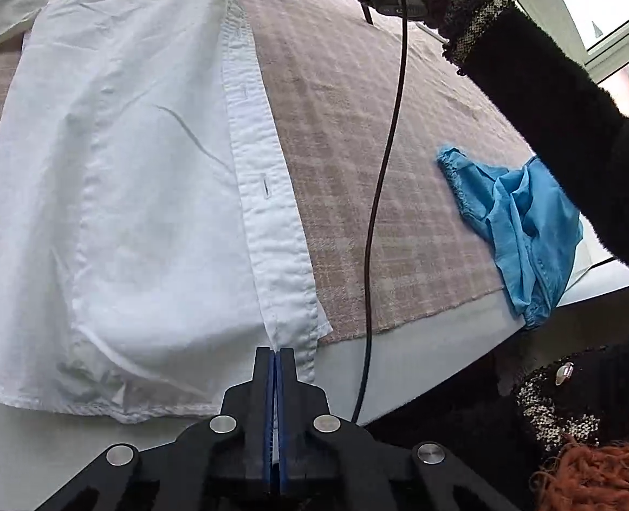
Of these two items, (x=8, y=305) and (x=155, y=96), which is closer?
(x=8, y=305)

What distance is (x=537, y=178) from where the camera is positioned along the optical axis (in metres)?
0.503

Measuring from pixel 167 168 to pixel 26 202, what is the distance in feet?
0.313

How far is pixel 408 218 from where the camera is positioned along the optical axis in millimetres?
338

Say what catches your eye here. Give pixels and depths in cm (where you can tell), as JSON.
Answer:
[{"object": "button strip", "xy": [264, 184]}, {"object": "checked cloth", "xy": [396, 163], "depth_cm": 36.5}, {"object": "blue garment", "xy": [519, 227], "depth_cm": 47.6}]

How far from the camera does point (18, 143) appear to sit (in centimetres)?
15.2

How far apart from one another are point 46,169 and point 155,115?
3.36 inches

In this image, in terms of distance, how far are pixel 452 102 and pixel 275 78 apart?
0.428 m

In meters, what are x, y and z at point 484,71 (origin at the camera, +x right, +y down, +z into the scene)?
(0.145, -0.151, 0.220)

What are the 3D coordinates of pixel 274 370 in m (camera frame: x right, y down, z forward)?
(-0.013, 0.038, 0.106)

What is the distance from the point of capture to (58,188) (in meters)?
0.157

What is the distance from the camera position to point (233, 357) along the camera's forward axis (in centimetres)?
16.8

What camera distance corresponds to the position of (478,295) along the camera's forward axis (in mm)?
368

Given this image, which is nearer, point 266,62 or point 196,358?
point 196,358

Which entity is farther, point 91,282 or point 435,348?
point 435,348

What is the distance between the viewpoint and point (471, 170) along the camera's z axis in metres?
0.442

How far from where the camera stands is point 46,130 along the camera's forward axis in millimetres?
163

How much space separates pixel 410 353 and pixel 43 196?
0.302 metres
